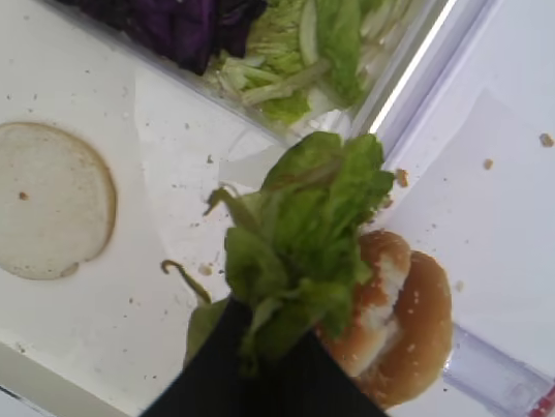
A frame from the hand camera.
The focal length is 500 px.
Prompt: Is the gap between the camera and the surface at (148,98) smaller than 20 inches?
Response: yes

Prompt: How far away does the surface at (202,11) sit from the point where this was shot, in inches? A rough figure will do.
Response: 11 inches

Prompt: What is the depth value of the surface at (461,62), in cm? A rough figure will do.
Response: 29 centimetres

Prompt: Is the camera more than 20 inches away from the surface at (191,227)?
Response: no

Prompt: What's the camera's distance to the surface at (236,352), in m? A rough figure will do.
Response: 0.09 metres

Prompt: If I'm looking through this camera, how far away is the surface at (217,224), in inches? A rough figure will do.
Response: 12 inches

